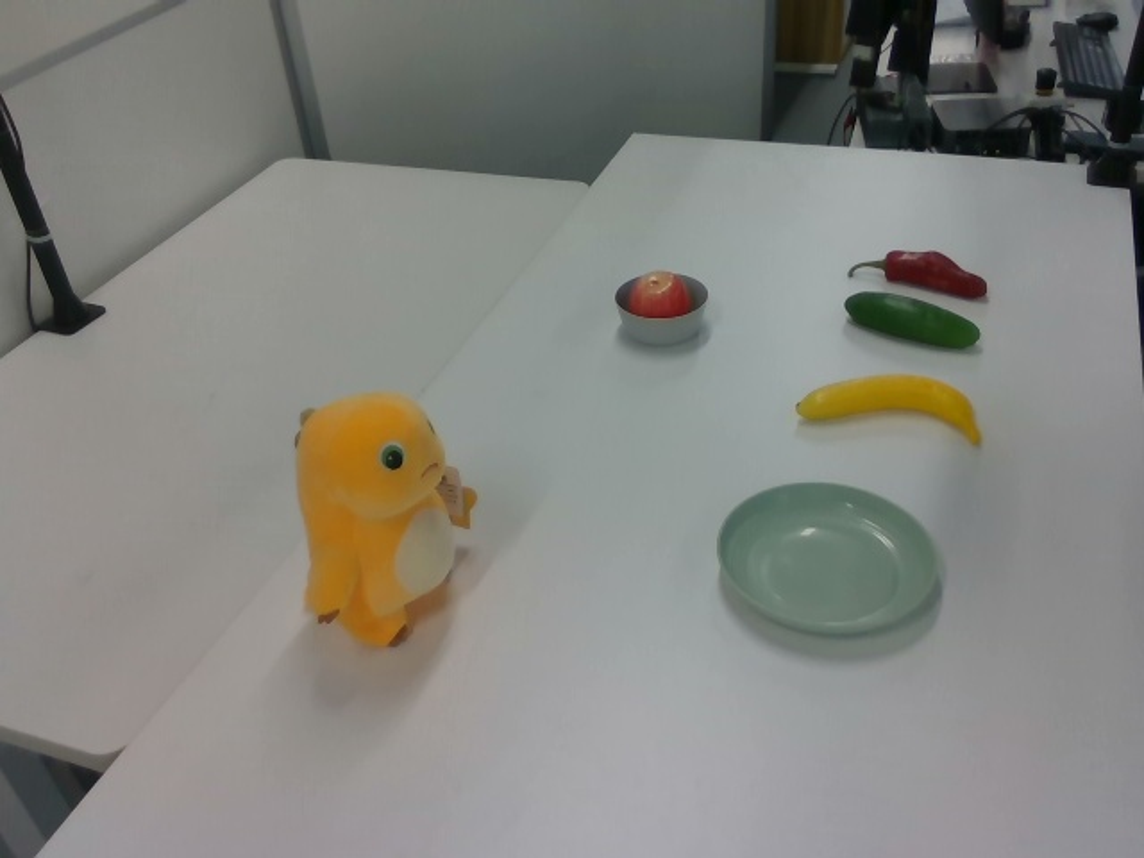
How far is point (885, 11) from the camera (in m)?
0.964
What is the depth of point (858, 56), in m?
0.976
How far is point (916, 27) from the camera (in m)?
1.034
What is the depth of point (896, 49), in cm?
105.3
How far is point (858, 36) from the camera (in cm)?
95.5
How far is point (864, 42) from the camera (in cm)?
96.3
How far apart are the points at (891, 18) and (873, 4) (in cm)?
3.3
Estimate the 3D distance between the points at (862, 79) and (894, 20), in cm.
5.5
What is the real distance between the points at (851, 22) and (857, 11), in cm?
1.0
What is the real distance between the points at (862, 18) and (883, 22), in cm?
2.0
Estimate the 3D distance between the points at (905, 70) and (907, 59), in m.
0.010
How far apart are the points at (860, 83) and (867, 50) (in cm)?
3.1
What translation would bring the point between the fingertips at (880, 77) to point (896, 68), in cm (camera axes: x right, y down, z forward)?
2.4, -1.9, 3.1
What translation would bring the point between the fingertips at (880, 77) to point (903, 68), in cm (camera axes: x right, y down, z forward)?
3.0, -1.7, 2.7
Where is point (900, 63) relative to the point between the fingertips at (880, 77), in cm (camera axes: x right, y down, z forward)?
2.7, -2.2, 2.7
